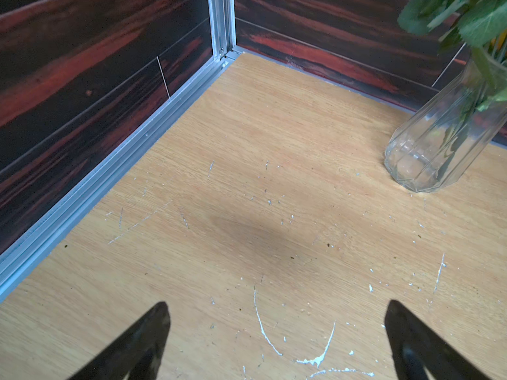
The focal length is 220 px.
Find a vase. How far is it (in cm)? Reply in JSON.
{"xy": [435, 145], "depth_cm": 28.8}
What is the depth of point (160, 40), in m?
0.376
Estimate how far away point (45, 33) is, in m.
0.239
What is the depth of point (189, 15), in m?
0.416
